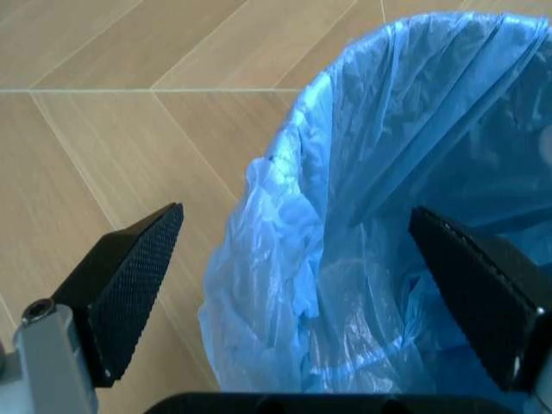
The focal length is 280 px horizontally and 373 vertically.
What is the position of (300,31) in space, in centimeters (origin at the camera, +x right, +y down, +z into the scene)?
(4.7, -22.6, 47.6)

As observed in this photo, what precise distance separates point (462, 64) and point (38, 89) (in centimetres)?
56.8

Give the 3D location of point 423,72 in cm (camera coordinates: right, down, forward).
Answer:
(9.1, -6.1, 16.8)

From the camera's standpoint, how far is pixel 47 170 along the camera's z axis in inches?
15.77

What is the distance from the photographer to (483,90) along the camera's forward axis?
168 mm

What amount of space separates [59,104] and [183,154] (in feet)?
0.704

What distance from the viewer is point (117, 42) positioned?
0.471 m

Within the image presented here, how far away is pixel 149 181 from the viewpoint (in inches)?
15.51

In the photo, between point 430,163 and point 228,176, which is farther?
point 228,176

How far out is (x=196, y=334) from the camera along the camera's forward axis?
333 millimetres

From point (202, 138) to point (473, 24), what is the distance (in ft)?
1.121

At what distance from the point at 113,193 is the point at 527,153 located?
440 mm

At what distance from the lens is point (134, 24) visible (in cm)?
48.4

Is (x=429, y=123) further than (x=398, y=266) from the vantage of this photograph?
No

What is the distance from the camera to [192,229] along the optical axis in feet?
1.220

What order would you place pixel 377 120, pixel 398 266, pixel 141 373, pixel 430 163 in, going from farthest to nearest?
1. pixel 141 373
2. pixel 398 266
3. pixel 430 163
4. pixel 377 120

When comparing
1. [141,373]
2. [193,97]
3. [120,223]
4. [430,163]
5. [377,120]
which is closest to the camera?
[377,120]

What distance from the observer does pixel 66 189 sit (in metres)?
0.391

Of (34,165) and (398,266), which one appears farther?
(34,165)

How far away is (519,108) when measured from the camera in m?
0.167

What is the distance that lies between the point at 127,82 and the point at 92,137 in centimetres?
8.6

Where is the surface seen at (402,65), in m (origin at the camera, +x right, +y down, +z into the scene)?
(0.076, -0.063, 0.163)
